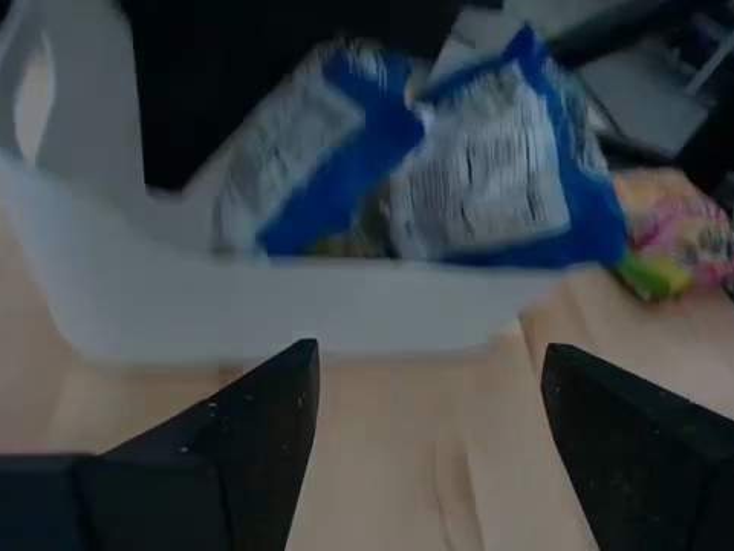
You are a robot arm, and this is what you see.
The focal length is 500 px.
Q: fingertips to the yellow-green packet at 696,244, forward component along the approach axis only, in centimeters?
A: 19.0 cm
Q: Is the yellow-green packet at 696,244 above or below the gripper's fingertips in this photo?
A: Above
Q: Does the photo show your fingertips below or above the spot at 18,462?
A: Above
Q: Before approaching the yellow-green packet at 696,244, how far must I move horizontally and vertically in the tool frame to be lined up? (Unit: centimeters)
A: Right: 17.2 cm, then down: 2.6 cm
